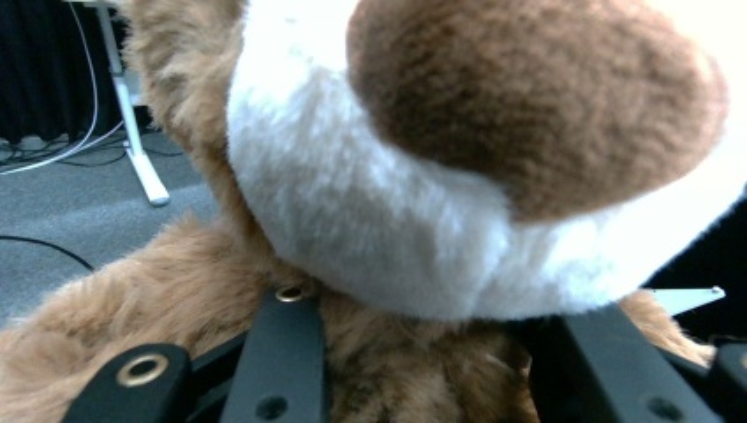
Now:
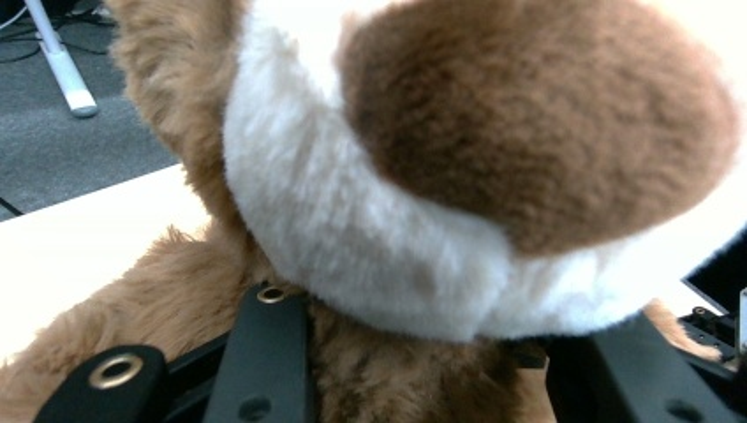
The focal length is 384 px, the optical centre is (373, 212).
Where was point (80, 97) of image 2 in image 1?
[156, 190]
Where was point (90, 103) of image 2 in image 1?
[164, 194]
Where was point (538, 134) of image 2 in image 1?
moved
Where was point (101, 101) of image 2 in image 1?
[172, 192]
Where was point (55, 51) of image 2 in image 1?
[138, 154]
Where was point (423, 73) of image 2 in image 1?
moved
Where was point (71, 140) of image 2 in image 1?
[148, 224]
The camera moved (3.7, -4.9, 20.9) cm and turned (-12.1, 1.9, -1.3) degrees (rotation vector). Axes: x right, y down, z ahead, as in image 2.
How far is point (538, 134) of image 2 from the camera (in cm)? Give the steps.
In image 1: it moved, so can't triangulate
Depth by eye ≈ 4.7 cm
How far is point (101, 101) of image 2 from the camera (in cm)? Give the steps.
In image 1: (172, 192)
Lens distortion: small
Without the rotation = (172, 192) rotated by (12.1, -1.9, 1.3) degrees = (149, 102)
Parallax in x = 149 − 101 = 48 px
Pixels from centre = 149 − 373 = -224 px
Depth = (focal length × move right − pixels from centre × move ahead) / parallax = (384 × 3.7 − (-224) × 20.9) / 48 = (1420.8 − (-4681.6)) / 48 = 6102.4 / 48 = 127.1 cm
